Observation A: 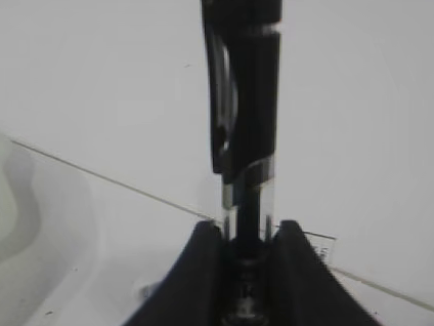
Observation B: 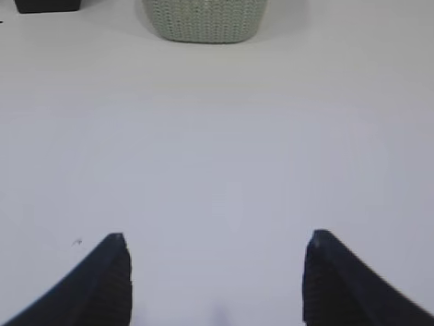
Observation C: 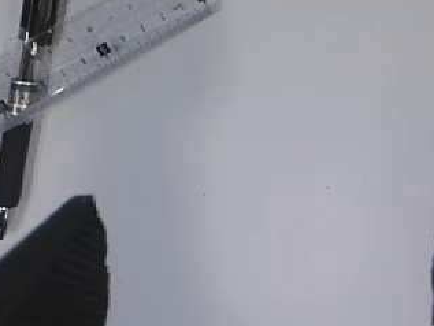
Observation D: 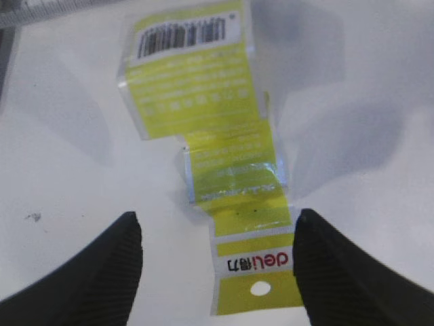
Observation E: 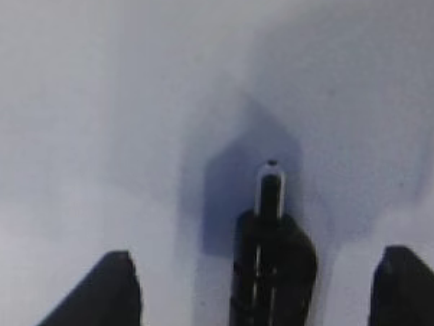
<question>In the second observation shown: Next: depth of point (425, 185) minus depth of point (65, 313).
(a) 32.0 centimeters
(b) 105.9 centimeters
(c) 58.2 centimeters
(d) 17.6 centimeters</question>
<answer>(a)</answer>
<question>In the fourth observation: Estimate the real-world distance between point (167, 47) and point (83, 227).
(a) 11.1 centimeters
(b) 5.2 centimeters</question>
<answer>(a)</answer>
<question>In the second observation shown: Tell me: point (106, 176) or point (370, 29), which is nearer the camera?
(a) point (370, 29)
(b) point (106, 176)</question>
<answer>(b)</answer>
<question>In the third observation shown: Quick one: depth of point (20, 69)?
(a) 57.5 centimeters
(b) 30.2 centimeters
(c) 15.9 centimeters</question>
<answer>(b)</answer>
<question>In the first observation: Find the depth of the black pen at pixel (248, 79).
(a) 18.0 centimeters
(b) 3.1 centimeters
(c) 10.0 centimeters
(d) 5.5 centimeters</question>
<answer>(c)</answer>
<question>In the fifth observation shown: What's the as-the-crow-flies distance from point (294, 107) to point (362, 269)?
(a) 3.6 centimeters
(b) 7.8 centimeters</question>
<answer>(a)</answer>
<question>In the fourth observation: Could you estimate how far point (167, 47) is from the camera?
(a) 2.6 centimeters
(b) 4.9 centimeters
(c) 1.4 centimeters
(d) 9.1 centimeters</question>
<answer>(d)</answer>
